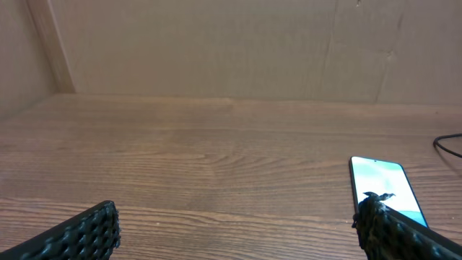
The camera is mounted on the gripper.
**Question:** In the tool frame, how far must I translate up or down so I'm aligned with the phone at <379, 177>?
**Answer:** 141 mm down

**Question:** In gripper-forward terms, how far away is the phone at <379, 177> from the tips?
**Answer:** 208 mm

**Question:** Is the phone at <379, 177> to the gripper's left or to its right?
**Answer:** right

